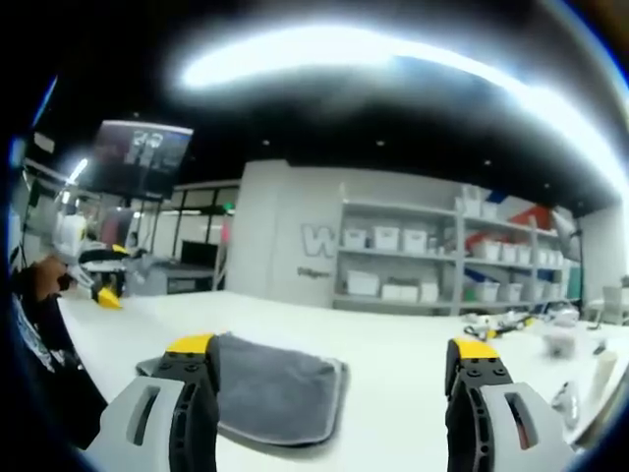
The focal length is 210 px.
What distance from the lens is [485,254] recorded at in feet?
7.191

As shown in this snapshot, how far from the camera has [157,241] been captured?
386.9 centimetres

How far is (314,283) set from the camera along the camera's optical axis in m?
2.952

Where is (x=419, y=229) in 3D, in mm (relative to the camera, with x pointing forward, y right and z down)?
(2884, 1374, -232)

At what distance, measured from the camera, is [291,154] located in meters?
2.984

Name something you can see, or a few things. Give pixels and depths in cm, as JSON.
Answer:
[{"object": "broad bare stretch", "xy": [394, 392], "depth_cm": 33.2}, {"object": "towel", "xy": [276, 392], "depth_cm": 29.8}]

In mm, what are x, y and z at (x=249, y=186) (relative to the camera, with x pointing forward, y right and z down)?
(3108, -1250, -950)

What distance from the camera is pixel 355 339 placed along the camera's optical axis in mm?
687

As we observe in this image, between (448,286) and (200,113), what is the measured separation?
4301mm

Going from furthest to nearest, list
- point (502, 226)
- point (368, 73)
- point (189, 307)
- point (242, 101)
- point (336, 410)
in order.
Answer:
1. point (502, 226)
2. point (242, 101)
3. point (368, 73)
4. point (189, 307)
5. point (336, 410)

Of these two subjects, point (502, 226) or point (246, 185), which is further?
point (246, 185)

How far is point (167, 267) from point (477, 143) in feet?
14.138

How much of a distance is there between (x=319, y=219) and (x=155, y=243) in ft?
13.771

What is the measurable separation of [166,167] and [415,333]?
4.225ft

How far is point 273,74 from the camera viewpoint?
1.526 meters

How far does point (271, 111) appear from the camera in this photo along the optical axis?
82.31 inches

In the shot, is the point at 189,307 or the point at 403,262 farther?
the point at 403,262

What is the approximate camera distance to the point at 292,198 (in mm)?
3163
